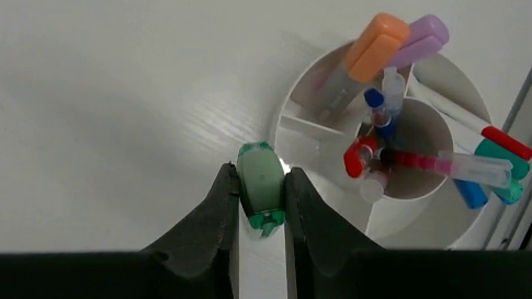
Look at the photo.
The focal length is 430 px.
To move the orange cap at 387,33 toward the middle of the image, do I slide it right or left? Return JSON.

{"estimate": "left"}

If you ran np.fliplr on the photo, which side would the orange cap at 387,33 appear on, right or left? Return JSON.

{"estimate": "left"}

